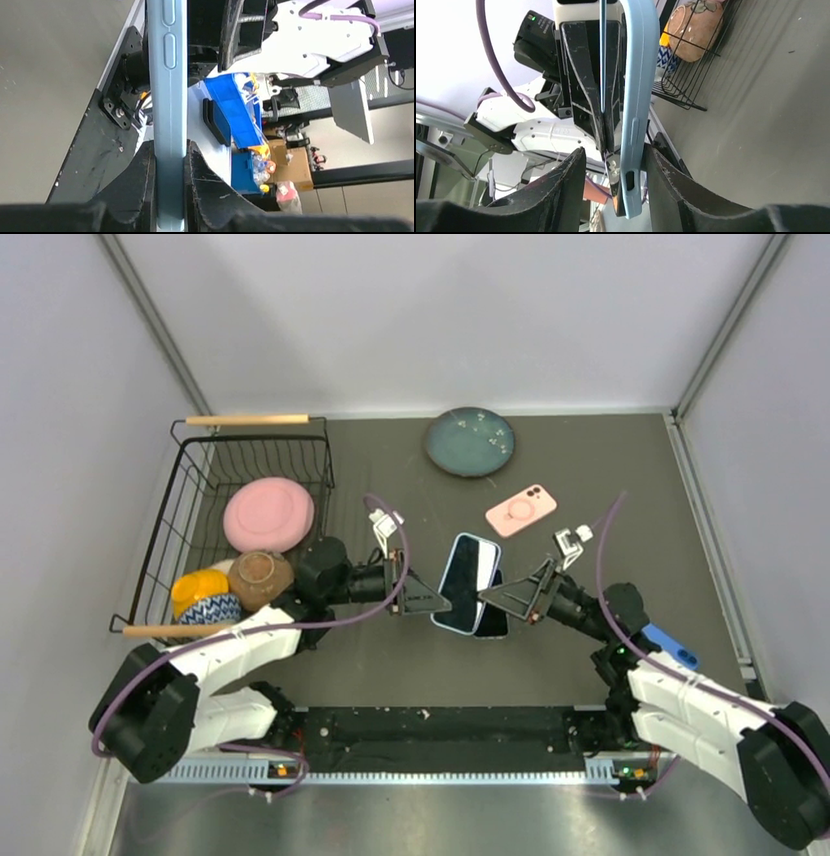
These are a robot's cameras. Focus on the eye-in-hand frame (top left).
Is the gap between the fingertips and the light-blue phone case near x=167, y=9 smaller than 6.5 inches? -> Yes.
